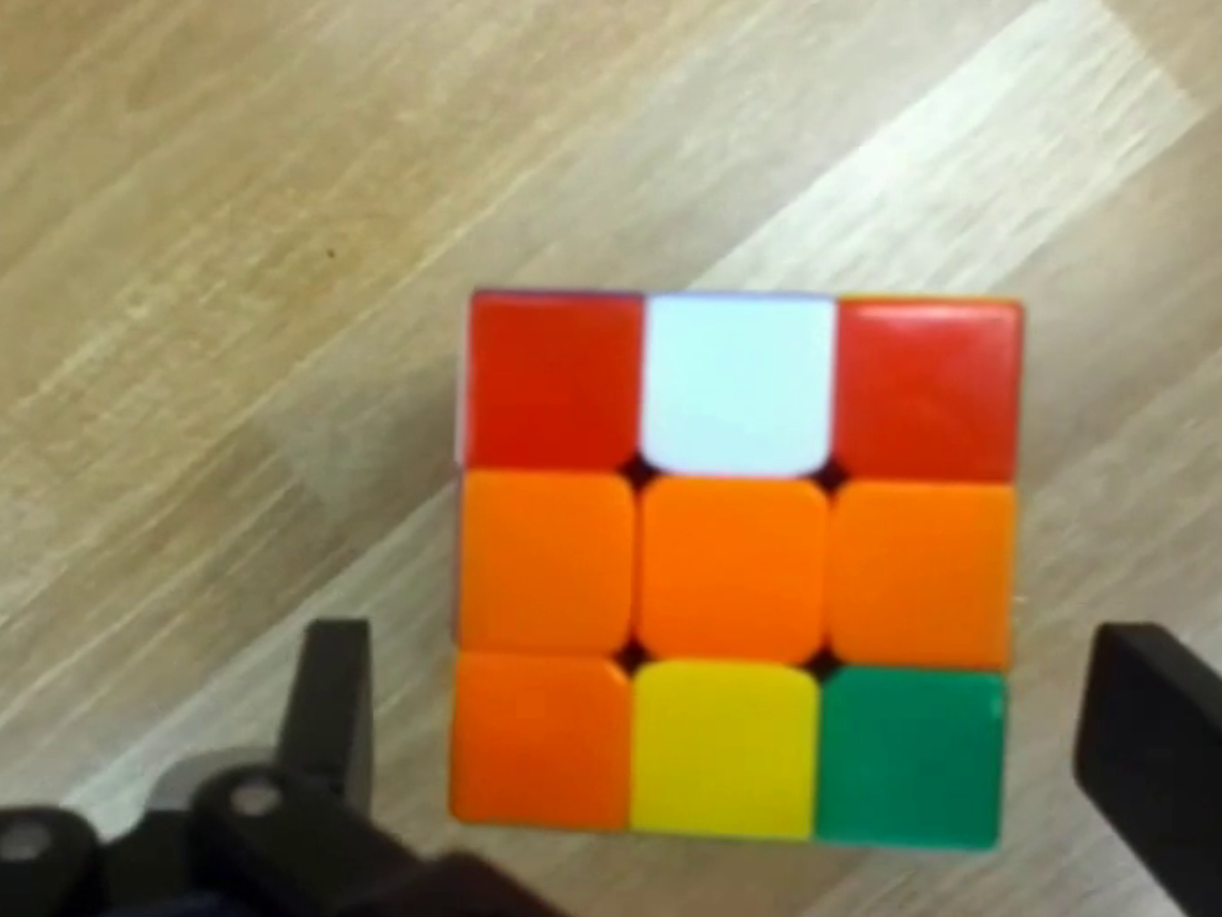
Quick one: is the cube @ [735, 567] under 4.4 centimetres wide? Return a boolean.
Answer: false
